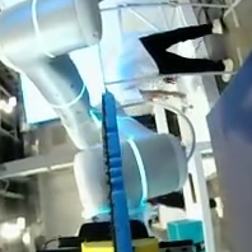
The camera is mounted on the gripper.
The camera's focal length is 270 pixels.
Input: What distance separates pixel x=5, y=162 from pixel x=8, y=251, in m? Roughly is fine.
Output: Estimated: 2.6 metres.
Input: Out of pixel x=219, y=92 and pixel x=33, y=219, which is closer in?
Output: Going with pixel x=219, y=92.
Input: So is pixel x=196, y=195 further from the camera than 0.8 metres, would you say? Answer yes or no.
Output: Yes.
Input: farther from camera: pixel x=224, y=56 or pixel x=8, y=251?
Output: I think pixel x=8, y=251.
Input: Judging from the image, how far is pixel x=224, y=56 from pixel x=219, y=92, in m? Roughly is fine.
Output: Around 0.4 metres.
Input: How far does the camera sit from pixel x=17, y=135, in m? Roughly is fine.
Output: Somewhere near 7.7 metres.
